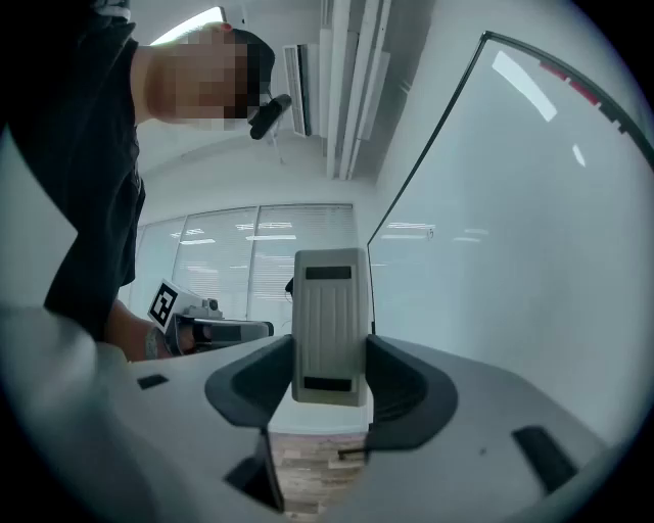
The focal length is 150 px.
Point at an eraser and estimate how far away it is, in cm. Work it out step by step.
Pixel: (330, 321)
Endpoints: (292, 325), (367, 327)
Size in the image = √((367 - 292)² + (327 - 325)²) = 75 px
Real size ≈ 4.8 cm
Depth = focal length × real size / size in the image = 150 × 4.8 / 75 = 9.6 cm
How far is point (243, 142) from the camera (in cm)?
205.9
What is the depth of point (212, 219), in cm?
167.8
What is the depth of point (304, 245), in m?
1.58
